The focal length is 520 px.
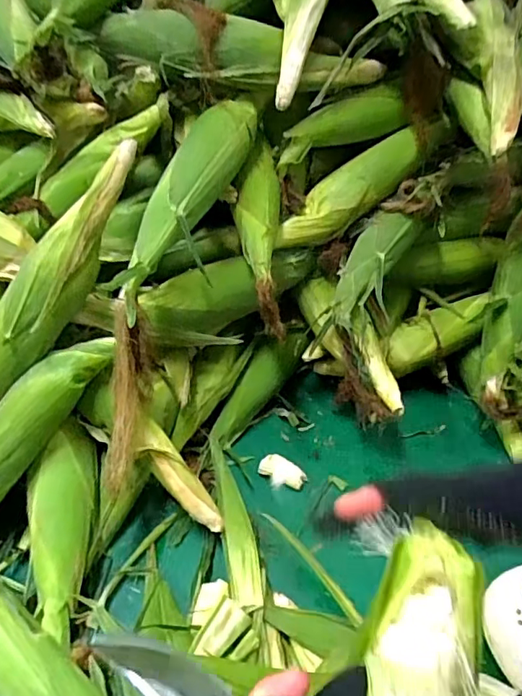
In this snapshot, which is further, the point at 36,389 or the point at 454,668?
the point at 36,389

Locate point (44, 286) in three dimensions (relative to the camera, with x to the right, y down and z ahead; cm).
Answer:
(-21.0, -6.0, 50.5)

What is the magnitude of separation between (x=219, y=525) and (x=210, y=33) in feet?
1.752

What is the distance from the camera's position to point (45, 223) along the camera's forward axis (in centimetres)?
60.8

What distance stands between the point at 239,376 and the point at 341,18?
48.8 cm

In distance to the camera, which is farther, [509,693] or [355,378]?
[355,378]

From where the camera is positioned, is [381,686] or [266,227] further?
[266,227]

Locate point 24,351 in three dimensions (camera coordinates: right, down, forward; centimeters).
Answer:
(-23.3, 0.2, 52.0)

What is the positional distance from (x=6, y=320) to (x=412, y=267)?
1.651ft

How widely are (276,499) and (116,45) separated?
56.9 centimetres

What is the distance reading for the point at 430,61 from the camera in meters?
0.552

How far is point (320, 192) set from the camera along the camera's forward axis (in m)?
0.626

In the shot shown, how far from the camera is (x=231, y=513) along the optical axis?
576mm

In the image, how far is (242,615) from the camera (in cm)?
48.8

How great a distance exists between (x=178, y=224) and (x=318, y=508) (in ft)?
1.191

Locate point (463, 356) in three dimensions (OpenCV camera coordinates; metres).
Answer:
(0.289, 0.011, 0.733)

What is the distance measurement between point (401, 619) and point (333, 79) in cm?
55.7

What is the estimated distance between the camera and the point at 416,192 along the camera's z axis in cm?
62.5

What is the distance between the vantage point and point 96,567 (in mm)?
574

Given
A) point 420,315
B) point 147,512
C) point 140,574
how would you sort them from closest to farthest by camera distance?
1. point 140,574
2. point 147,512
3. point 420,315

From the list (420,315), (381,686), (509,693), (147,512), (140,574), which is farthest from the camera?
(420,315)

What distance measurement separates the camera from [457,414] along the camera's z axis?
2.375ft

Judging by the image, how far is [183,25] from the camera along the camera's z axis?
55.3 centimetres
